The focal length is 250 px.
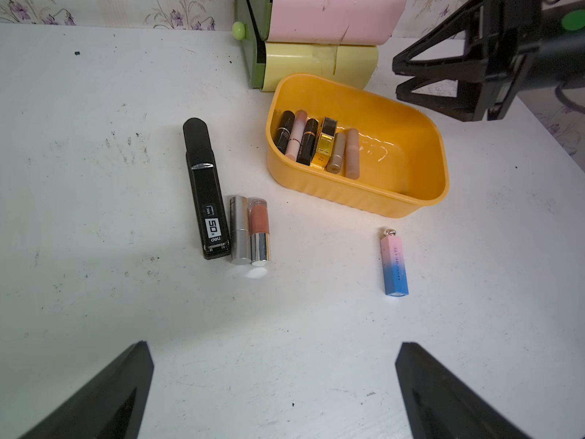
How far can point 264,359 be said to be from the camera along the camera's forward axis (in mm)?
250

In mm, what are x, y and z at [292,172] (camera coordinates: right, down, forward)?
(-1, -54, 299)

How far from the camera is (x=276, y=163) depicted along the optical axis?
299 mm

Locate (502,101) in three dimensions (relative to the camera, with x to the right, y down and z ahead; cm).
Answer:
(18.5, -9.7, 22.4)

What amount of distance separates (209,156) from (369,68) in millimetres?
297

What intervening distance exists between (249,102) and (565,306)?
54.4 cm

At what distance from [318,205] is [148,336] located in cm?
24.1

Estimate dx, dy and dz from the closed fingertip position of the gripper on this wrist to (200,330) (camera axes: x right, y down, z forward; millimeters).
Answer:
(-90, 56, 151)

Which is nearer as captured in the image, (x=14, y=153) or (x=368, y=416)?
(x=368, y=416)

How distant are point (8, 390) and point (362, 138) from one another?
48.0cm

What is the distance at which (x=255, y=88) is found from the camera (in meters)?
0.408

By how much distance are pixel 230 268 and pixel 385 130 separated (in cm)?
30.4

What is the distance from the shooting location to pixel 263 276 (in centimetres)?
28.5

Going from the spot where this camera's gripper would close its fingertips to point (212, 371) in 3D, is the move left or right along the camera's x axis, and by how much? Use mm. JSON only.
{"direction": "left", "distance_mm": 73}

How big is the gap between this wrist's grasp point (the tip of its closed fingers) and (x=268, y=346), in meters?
0.178

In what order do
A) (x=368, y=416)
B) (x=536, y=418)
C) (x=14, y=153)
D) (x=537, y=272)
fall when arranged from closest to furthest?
(x=368, y=416) < (x=14, y=153) < (x=536, y=418) < (x=537, y=272)

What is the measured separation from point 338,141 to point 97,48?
1.310ft

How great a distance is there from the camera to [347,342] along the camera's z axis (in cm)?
27.7

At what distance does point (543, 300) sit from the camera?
1.201 feet

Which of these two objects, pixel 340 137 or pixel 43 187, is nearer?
pixel 43 187

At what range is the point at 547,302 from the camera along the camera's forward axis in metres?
0.366

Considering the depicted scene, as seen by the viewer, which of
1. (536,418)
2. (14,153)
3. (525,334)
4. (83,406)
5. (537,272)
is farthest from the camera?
(537,272)

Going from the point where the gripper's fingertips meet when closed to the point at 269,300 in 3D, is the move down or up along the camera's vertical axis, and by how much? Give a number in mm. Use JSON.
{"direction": "down", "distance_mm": 35}

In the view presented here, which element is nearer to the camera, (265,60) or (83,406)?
(83,406)

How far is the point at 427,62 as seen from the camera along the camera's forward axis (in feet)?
0.781

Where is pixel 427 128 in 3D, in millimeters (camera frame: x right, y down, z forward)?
(195, -124, 364)

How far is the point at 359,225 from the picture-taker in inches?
13.58
